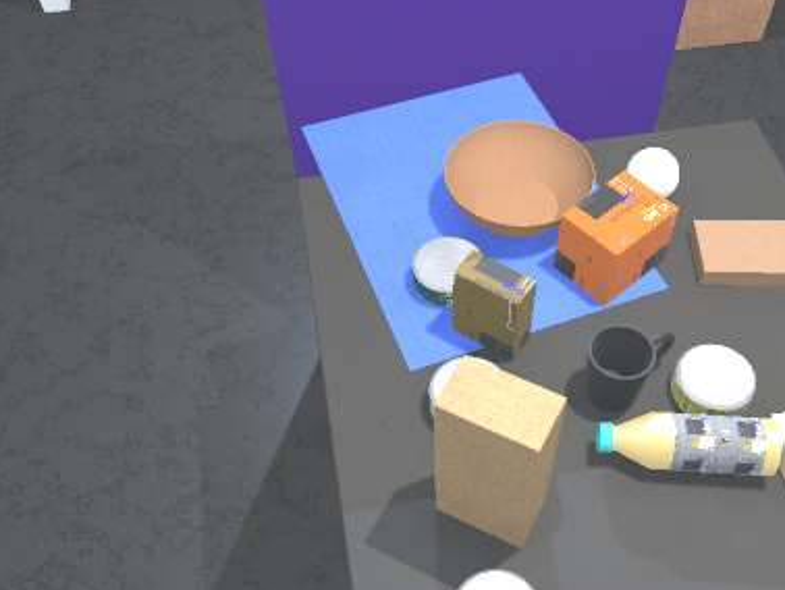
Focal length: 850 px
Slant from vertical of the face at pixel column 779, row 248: 90 deg
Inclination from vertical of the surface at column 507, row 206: 90 deg
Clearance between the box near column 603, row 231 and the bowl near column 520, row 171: 9 mm
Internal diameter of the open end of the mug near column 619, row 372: 63 mm
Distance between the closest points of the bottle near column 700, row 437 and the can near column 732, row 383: 11 mm
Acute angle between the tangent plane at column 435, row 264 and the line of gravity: 90 deg
